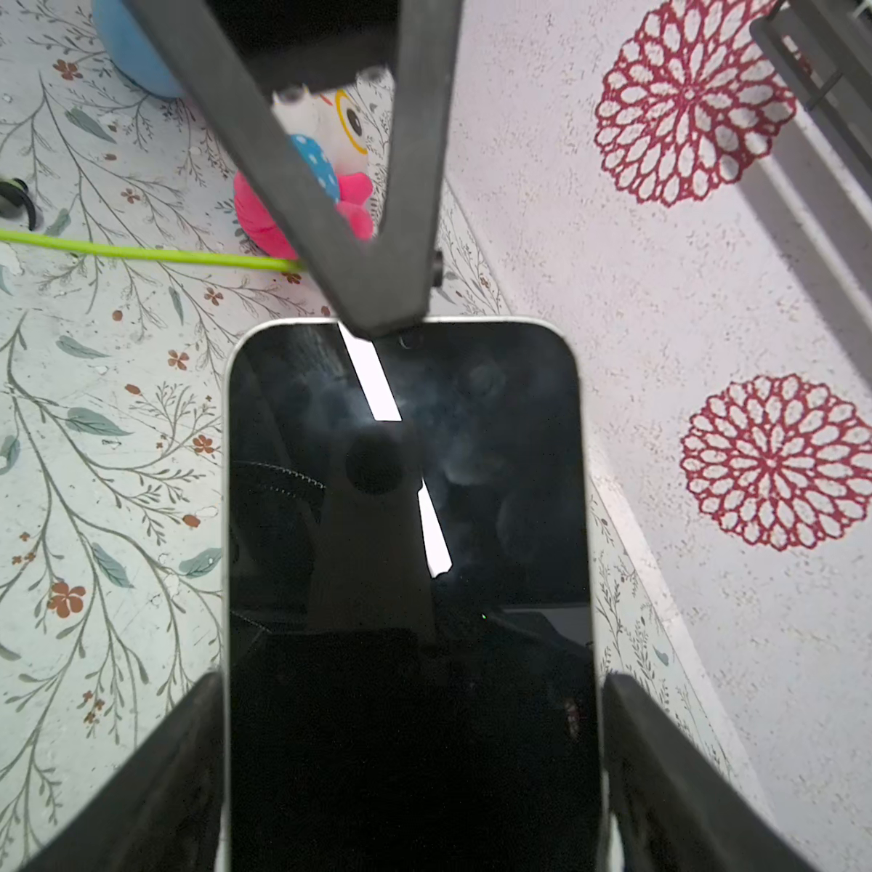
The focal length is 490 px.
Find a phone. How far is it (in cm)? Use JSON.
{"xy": [412, 703], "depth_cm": 8.8}
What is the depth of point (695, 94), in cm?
52.3
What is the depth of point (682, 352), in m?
0.56
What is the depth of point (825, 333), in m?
0.47
